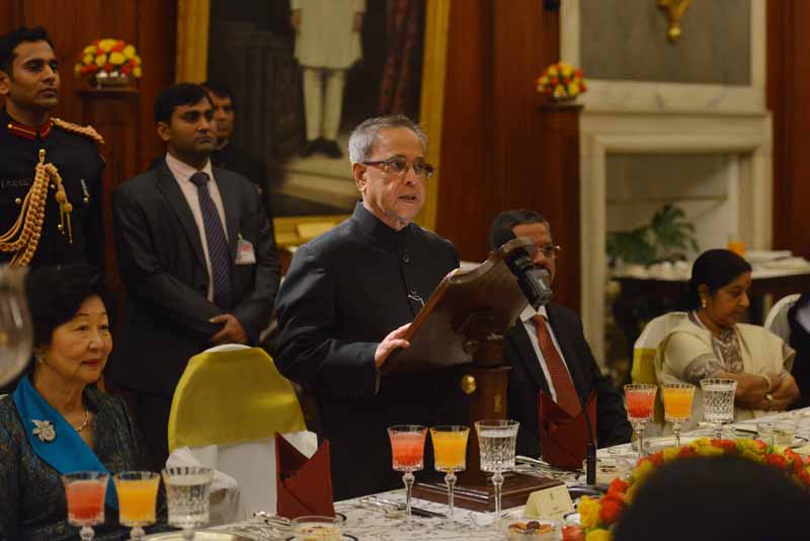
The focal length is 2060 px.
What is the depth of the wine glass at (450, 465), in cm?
435.8
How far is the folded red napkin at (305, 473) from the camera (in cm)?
430.6
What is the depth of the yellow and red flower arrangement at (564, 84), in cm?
1121.2
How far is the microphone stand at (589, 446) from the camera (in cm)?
482.9
